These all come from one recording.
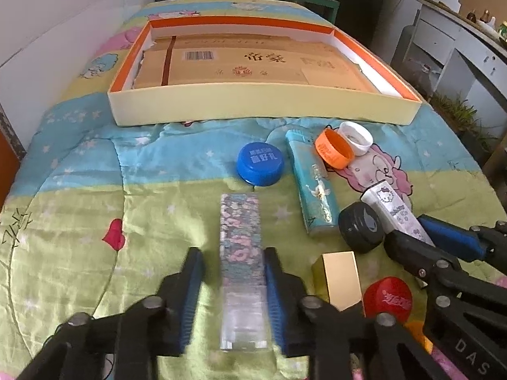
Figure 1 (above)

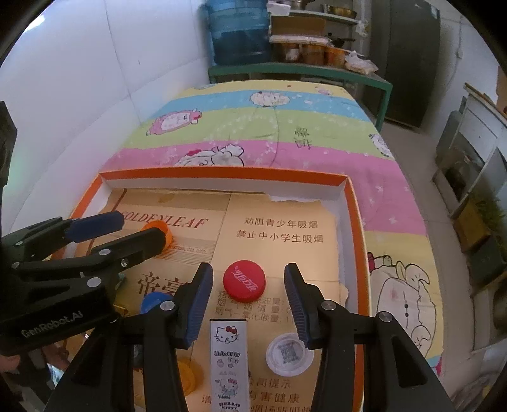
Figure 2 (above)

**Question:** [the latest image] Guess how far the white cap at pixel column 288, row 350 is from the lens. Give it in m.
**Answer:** about 0.104 m

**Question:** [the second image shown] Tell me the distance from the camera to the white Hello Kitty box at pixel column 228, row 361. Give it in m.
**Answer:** about 0.098 m

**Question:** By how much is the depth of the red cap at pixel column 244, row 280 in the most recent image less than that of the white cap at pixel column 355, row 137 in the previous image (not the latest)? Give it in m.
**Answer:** 0.062 m

